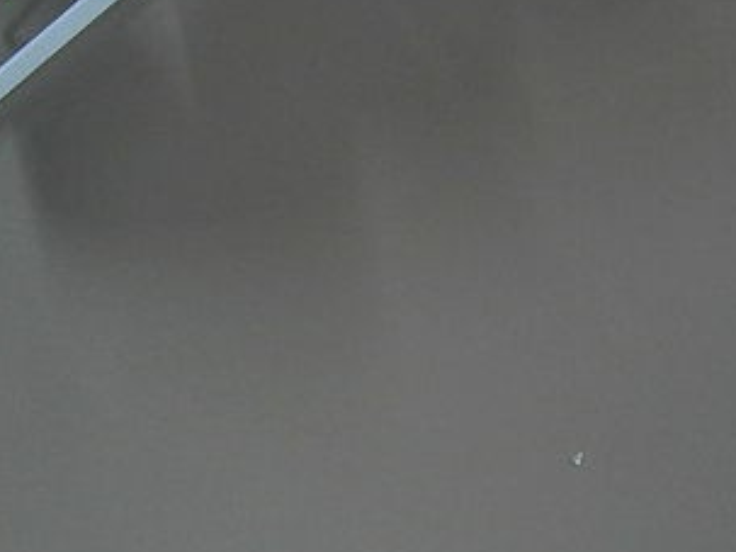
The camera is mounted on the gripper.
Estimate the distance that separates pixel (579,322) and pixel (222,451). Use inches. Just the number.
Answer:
5.2
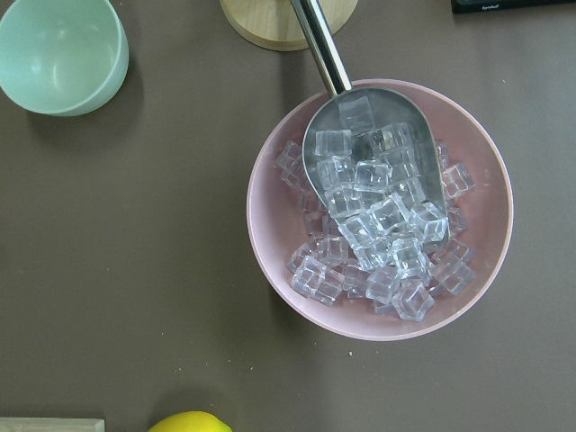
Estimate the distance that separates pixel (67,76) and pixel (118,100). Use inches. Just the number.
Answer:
2.4
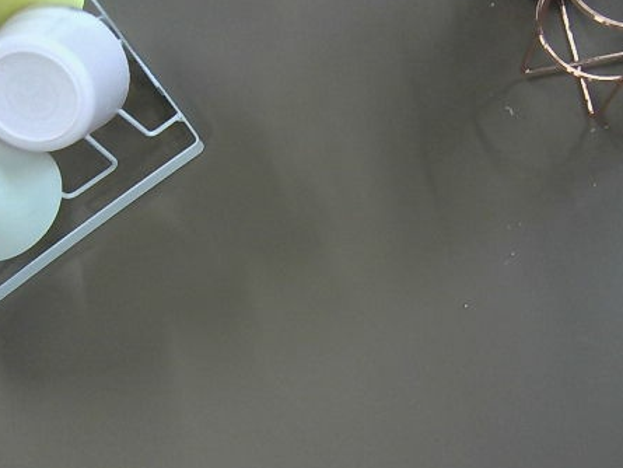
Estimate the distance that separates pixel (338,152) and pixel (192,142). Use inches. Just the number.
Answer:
4.2
